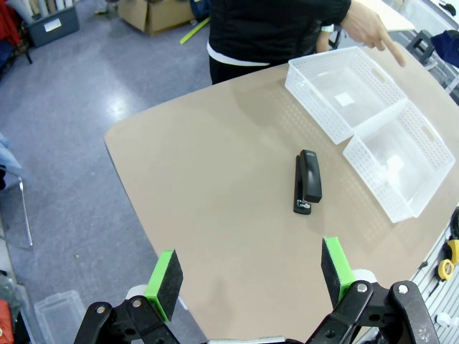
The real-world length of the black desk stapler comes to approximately 12 cm.
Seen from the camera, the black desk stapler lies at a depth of 42 cm.
